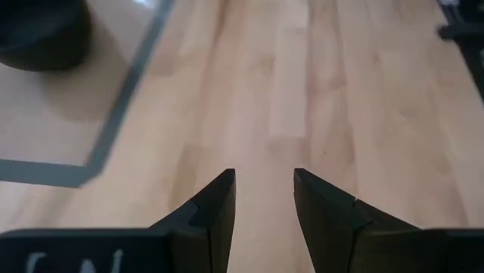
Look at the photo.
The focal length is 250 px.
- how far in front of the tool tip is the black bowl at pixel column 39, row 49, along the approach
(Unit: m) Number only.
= 0.211
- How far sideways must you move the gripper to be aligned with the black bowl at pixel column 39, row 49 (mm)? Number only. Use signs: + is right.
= -255
